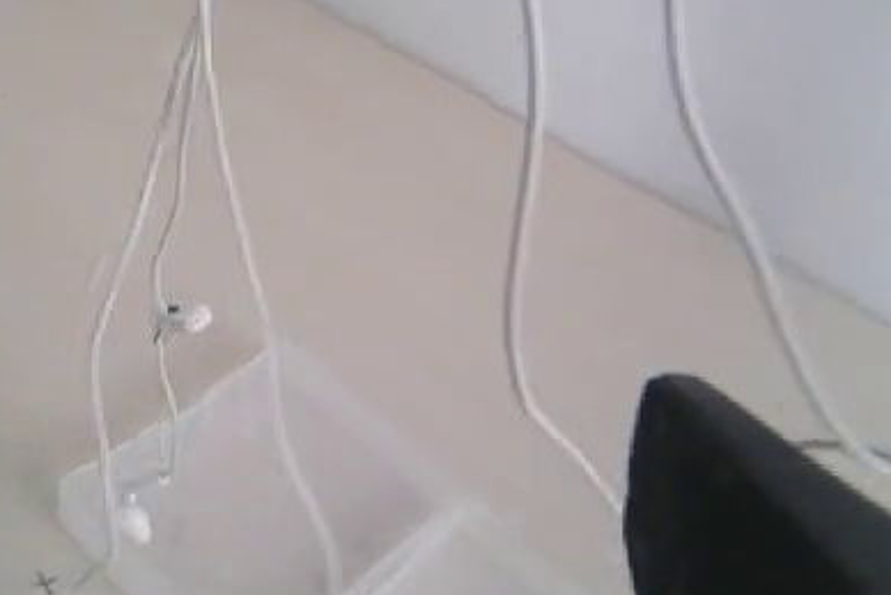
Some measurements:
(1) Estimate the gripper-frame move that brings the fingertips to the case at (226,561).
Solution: Left: 2.3 centimeters, down: 19.8 centimeters and forward: 21.0 centimeters
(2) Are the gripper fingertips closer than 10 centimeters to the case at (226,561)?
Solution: No
